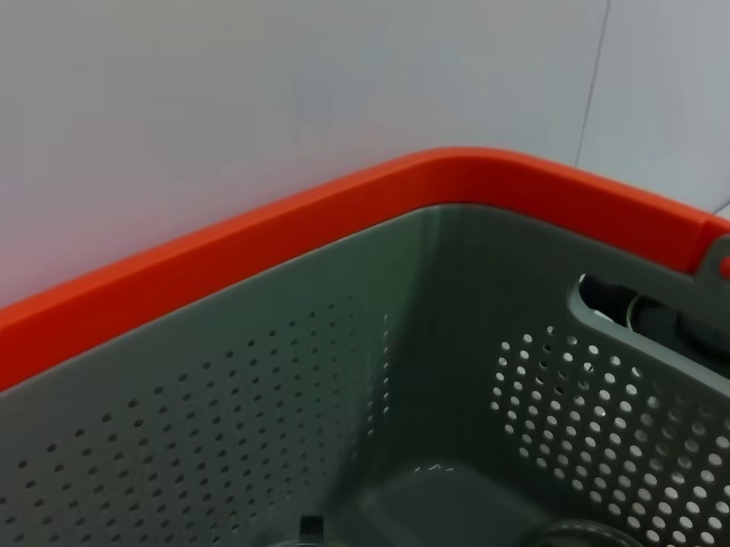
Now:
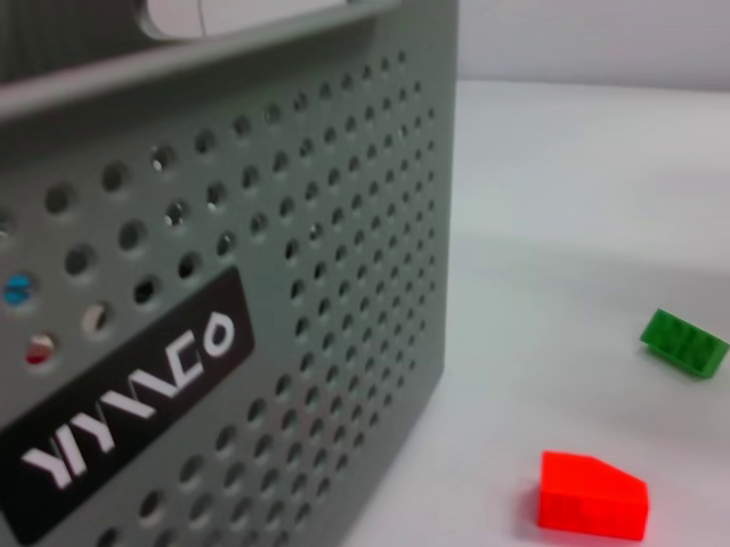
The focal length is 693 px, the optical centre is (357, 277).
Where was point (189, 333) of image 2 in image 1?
out of view
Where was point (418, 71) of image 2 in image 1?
out of view
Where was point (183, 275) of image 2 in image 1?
out of view
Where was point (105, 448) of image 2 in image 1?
out of view
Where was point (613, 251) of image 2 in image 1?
out of view
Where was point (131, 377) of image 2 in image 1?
out of view
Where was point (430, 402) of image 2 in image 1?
out of view
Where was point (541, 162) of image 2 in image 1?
out of view
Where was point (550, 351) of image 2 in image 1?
out of view
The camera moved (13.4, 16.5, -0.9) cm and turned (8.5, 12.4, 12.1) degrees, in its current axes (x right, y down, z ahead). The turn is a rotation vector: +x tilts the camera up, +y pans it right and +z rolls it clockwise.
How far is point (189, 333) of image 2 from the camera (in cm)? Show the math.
Same point in image 1: out of view, so can't triangulate
Depth by eye ≈ 13.1 cm
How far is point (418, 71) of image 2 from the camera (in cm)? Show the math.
Same point in image 1: out of view, so can't triangulate
Depth by eye ≈ 19.8 cm
